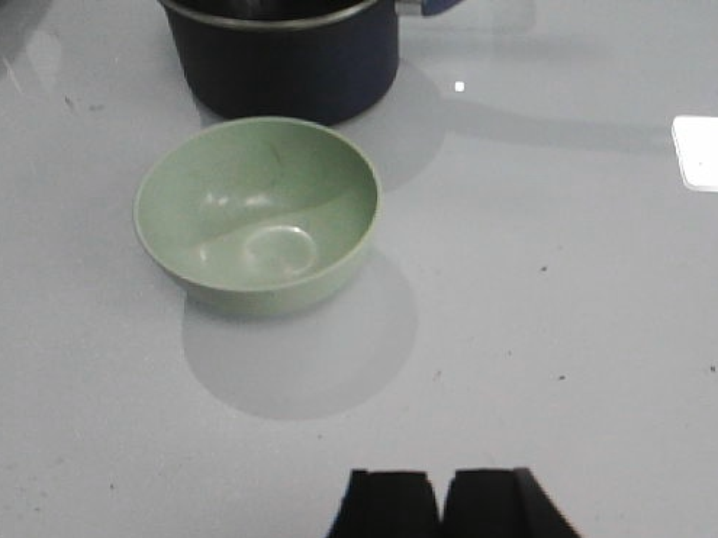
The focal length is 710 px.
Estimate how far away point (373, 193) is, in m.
0.413
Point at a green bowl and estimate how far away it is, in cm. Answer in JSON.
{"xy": [256, 213], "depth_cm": 47.0}
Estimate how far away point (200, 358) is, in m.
0.405
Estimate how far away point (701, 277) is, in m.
0.453
